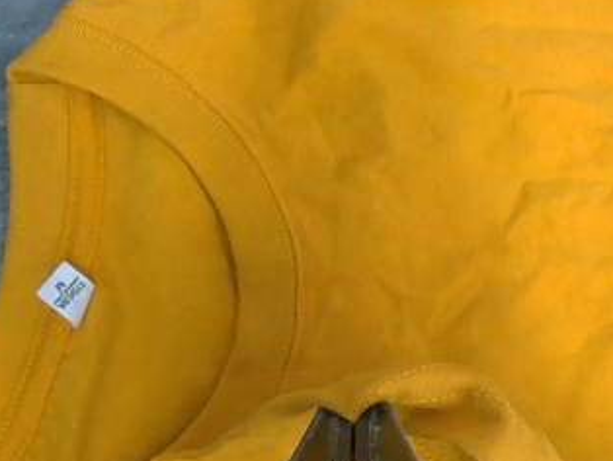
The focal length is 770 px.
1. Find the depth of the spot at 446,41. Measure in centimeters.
27.7 cm
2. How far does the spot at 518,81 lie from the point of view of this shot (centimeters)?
28.3 cm
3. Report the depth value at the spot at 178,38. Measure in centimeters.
26.0 cm
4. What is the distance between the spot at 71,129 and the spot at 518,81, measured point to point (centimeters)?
15.6 cm
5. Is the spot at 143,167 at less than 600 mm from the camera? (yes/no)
yes
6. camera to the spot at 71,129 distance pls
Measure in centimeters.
25.2 cm
